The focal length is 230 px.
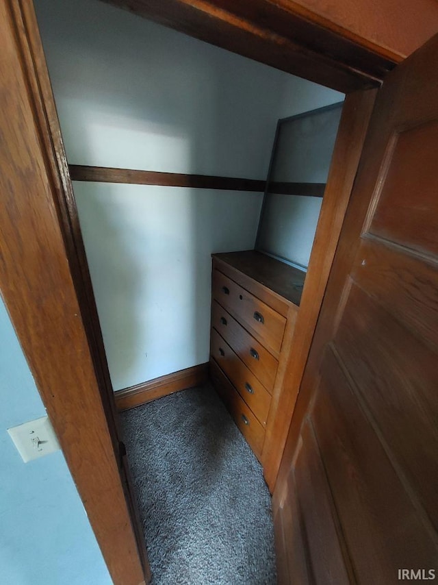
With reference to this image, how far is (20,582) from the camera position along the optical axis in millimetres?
595

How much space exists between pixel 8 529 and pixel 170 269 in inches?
46.6

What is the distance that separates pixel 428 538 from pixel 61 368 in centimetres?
66

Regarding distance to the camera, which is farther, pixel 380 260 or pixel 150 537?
pixel 150 537

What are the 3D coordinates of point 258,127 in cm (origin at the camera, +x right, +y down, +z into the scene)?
(24, -99, 141)

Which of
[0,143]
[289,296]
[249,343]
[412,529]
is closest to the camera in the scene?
[0,143]

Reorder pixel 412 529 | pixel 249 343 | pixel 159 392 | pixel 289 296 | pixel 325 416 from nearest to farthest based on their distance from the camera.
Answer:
1. pixel 412 529
2. pixel 325 416
3. pixel 289 296
4. pixel 249 343
5. pixel 159 392

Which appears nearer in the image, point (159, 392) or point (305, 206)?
point (305, 206)

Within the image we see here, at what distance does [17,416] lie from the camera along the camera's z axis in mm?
440

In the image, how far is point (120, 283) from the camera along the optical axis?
1371 mm

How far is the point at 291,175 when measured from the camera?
1397 mm

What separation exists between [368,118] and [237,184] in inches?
36.7

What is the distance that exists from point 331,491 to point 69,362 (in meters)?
0.75

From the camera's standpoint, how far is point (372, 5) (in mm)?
444

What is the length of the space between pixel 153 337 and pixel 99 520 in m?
1.03

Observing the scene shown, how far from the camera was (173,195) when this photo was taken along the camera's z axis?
133cm

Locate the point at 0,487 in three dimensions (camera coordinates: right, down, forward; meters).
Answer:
(-0.45, 0.40, 0.48)

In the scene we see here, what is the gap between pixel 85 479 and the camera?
0.56m

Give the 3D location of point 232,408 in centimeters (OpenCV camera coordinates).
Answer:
(9, 80, 163)

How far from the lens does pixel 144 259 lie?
139 centimetres

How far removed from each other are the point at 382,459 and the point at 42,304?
0.69m

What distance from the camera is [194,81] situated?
1.18 meters
